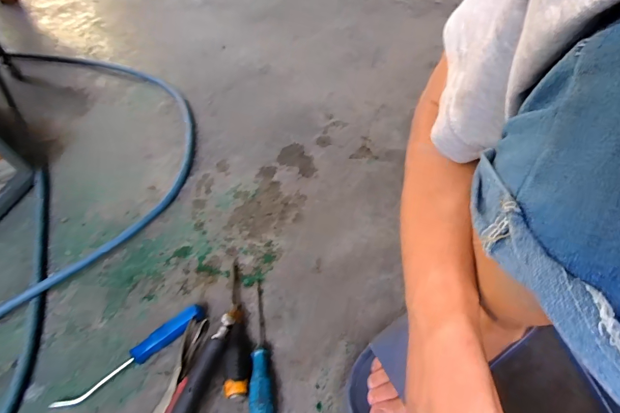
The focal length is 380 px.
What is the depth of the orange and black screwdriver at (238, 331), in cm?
52.1
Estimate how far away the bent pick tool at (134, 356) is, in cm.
50.5
